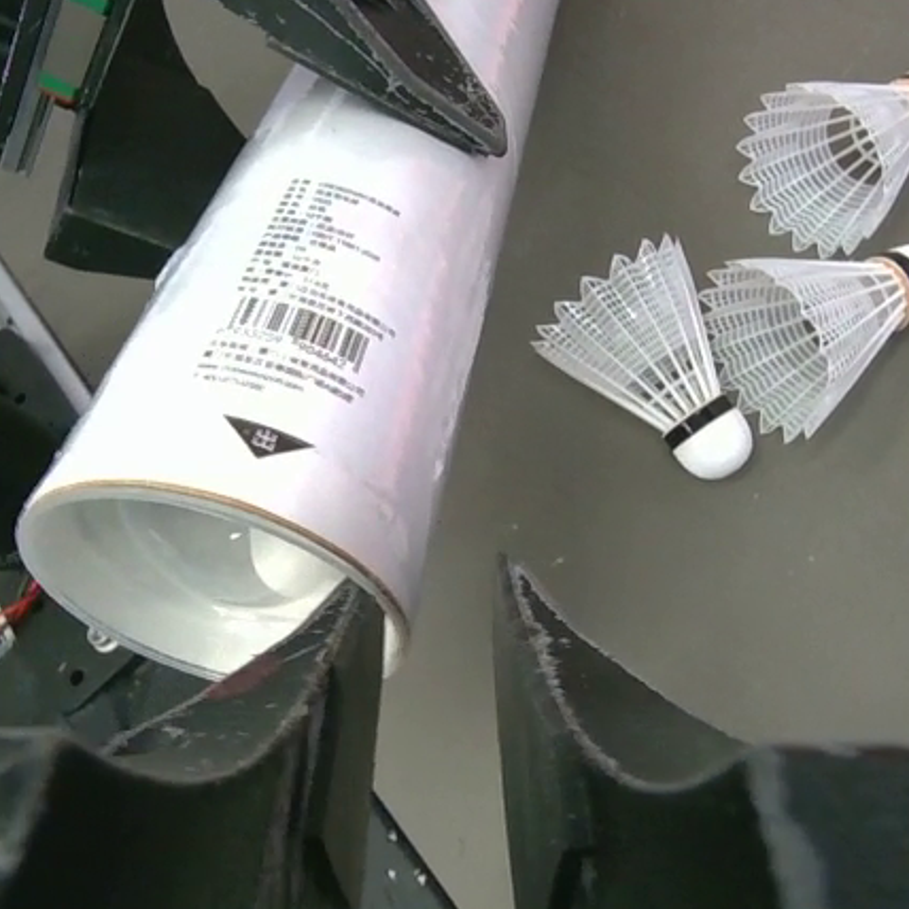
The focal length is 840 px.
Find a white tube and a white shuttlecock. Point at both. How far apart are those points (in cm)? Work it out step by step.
White tube: at (255, 459), depth ~ 12.2 cm
White shuttlecock: at (831, 151), depth ~ 29.1 cm
Difference in the image plane ~ 19.5 cm
Depth difference = 29.1 - 12.2 = 16.9 cm
Straight-line distance = sqrt(difference in the image plane**2 + depth difference**2) = sqrt(19.5**2 + 16.9**2) = 25.8 cm
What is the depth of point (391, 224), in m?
0.16
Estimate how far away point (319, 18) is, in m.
0.15
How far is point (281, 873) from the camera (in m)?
0.06
